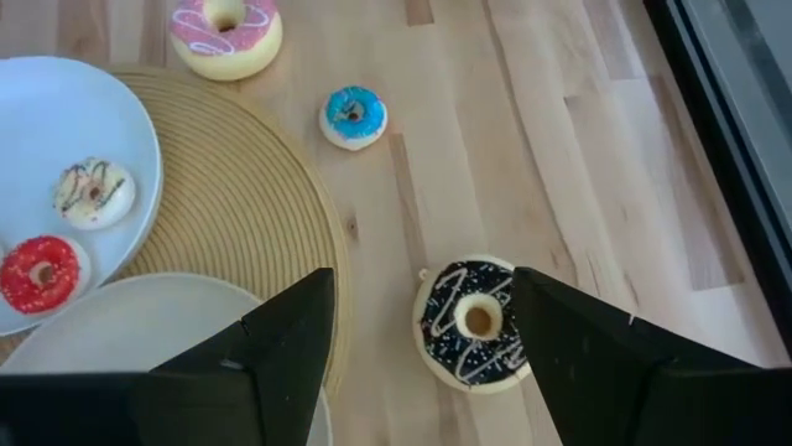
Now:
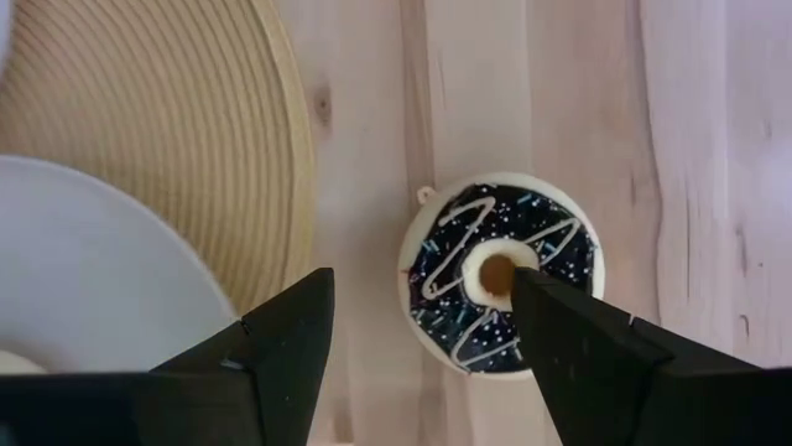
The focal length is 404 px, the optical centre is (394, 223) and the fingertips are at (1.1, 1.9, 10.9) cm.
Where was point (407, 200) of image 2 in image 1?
[413, 280]
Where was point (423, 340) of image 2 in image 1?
[435, 368]
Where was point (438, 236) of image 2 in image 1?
[436, 295]
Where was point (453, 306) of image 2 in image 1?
[452, 339]
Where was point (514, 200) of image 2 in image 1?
[478, 268]
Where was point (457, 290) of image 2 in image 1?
[453, 329]
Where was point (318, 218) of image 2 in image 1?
[357, 296]
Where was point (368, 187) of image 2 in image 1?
[386, 274]
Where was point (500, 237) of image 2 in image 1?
[473, 292]
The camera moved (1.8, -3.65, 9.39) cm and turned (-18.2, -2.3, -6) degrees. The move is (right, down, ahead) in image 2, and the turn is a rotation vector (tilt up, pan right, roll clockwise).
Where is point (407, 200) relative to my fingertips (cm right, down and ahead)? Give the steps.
In image 1: (413, 280)
Lens distortion: small
With the camera's turn undone = (413, 280) rotated by (18.2, 2.3, 6) degrees = (430, 153)
Shift in y = 153 - 200 = -47 px
Pixels from centre = 153 - 223 = -70 px
Depth = (focal length * move down - pixels from centre * move ahead) / shift = (404 * (-3.65) - (-70) * 9.39) / (-47) = (-1474.6 - (-657.3)) / (-47) = -817.3 / (-47) = 17.4 cm
Right of the camera = (x - centre x) * depth / focal length = (407 - 394) * 17.4 / 404 = 0.6 cm
Down from the camera = (y - centre y) * depth / focal length = (200 - 223) * 17.4 / 404 = -1.0 cm
Offset = (right, down, depth) - fingertips = (0.6, -1.0, 17.4) - (1.1, 1.9, 10.9) = (-0.5, -2.9, 6.5) cm
Would the fingertips close on that exact spot? no
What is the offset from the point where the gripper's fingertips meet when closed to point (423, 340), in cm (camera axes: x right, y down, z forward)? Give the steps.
In image 1: (435, 368)
Lens distortion: small
With the camera's turn undone = (435, 368) rotated by (18.2, 2.3, 6) degrees = (441, 238)
Shift in y = 238 - 340 = -102 px
Pixels from centre = 238 - 223 = 15 px
Depth = (focal length * move down - pixels from centre * move ahead) / shift = (404 * (-3.65) - 15 * 9.39) / (-102) = (-1474.6 - 140.85) / (-102) = -1615.45 / (-102) = 15.8 cm
Right of the camera = (x - centre x) * depth / focal length = (423 - 394) * 15.8 / 404 = 1.1 cm
Down from the camera = (y - centre y) * depth / focal length = (340 - 223) * 15.8 / 404 = 4.6 cm
Offset = (right, down, depth) - fingertips = (1.1, 4.6, 15.8) - (1.1, 1.9, 10.9) = (0.0, 2.7, 4.9) cm
Would the fingertips close on that exact spot? no
